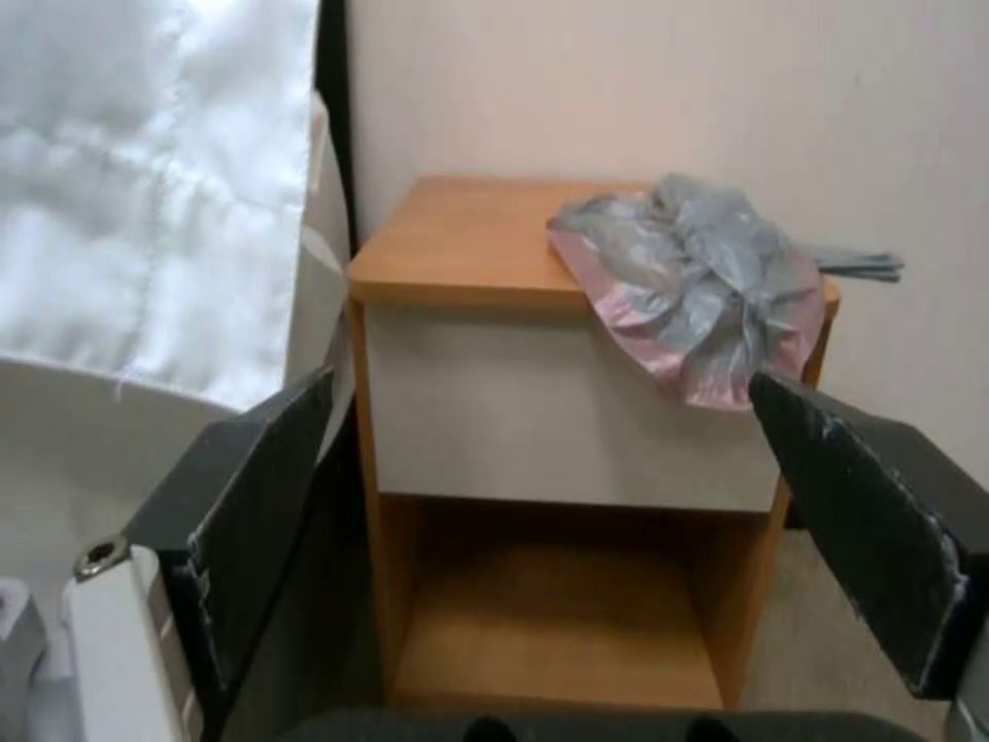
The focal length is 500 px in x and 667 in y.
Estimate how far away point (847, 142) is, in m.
0.66
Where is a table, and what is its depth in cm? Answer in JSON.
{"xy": [463, 243], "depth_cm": 46.7}
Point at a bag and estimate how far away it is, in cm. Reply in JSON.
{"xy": [702, 279], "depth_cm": 37.3}
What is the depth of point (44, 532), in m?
0.17
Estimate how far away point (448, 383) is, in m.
0.43
